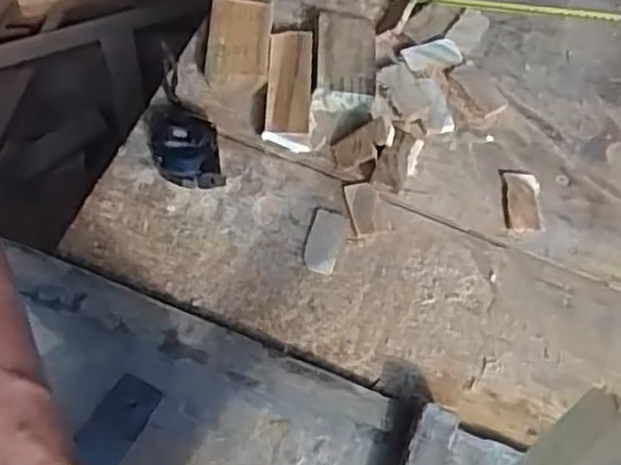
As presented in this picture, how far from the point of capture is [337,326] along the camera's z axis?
2.032ft

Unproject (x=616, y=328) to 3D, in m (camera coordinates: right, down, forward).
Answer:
(0.278, 0.087, 0.644)

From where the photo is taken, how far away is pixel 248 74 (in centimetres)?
69.5

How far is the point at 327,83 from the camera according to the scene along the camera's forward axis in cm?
68.9

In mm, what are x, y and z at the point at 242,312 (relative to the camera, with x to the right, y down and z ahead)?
(-58, 69, 617)

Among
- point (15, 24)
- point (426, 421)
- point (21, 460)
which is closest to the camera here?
point (21, 460)

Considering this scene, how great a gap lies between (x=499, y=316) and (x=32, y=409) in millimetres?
418

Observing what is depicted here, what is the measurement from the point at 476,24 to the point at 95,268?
1.560ft

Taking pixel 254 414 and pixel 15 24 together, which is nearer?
pixel 254 414

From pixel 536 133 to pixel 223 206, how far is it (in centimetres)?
32.9

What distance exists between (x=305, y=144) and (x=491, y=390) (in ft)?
0.923

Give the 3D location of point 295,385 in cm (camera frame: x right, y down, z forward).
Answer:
(-1.2, 12.3, 58.0)

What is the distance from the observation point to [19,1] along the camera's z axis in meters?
1.376

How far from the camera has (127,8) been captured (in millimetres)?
1399

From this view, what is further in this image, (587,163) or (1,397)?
(587,163)

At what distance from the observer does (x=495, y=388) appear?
0.611m

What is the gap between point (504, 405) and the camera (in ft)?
1.983

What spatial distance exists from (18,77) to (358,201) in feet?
3.097

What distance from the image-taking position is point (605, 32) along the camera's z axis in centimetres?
81.4

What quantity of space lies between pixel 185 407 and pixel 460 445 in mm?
220

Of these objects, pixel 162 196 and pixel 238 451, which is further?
pixel 162 196

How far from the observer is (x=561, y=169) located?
71.3cm

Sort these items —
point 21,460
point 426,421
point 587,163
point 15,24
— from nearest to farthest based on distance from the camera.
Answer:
point 21,460 → point 426,421 → point 587,163 → point 15,24
